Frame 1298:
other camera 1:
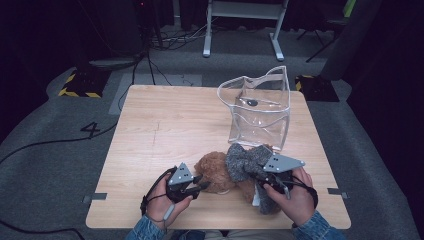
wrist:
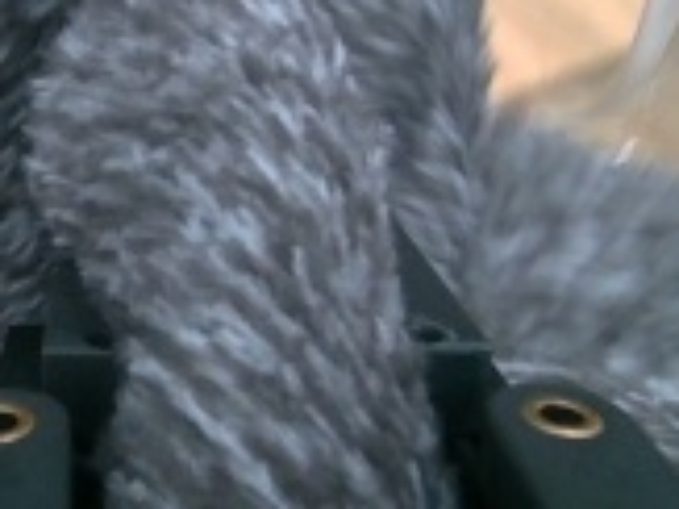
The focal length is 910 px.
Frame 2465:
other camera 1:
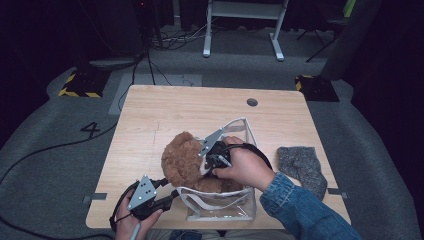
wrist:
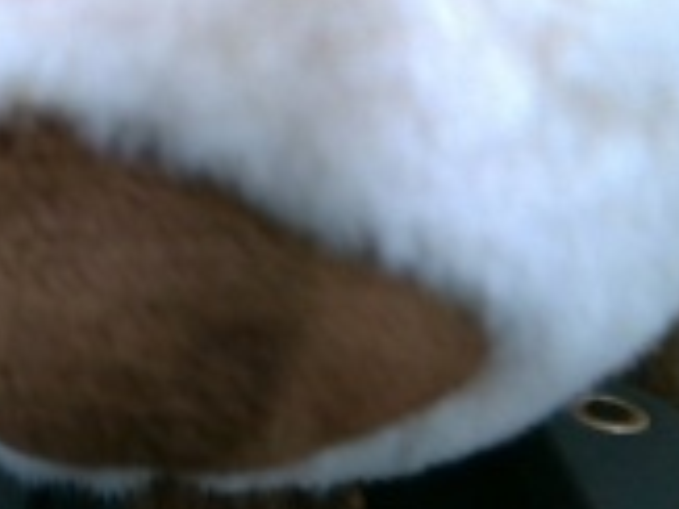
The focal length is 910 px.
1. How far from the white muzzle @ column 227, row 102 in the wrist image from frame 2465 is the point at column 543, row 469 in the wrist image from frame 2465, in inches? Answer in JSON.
{"result_in": 1.5}
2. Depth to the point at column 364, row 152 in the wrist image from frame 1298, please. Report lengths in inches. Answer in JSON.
{"result_in": 3.5}
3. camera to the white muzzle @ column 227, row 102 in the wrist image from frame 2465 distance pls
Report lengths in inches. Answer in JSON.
{"result_in": 2.0}
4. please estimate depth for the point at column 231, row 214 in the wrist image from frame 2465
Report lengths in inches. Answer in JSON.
{"result_in": 2.1}
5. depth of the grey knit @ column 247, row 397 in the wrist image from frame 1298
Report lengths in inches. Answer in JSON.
{"result_in": 2.9}
